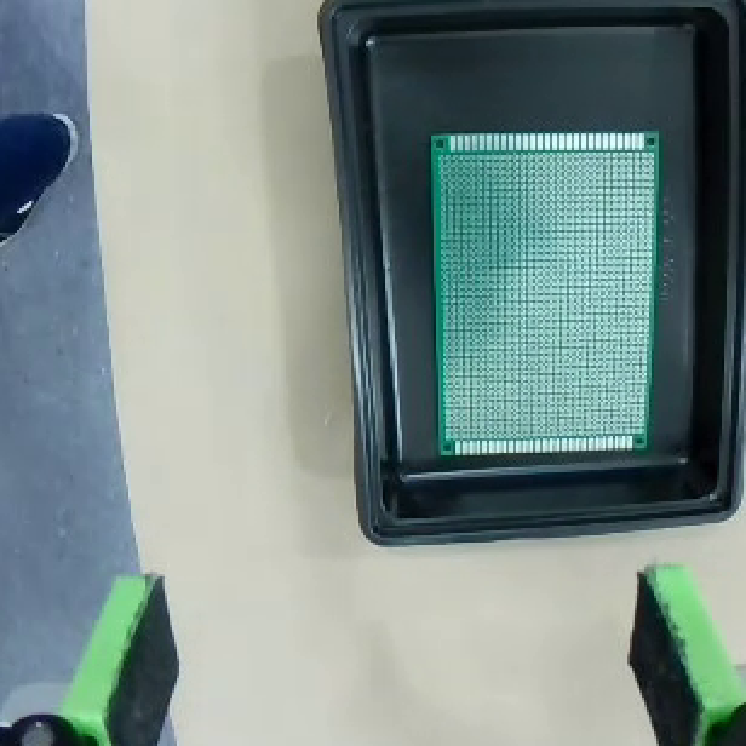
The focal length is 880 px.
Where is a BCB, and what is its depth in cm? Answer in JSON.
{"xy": [548, 287], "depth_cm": 30.9}
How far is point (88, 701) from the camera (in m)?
0.098
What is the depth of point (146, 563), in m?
0.350
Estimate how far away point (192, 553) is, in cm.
34.8
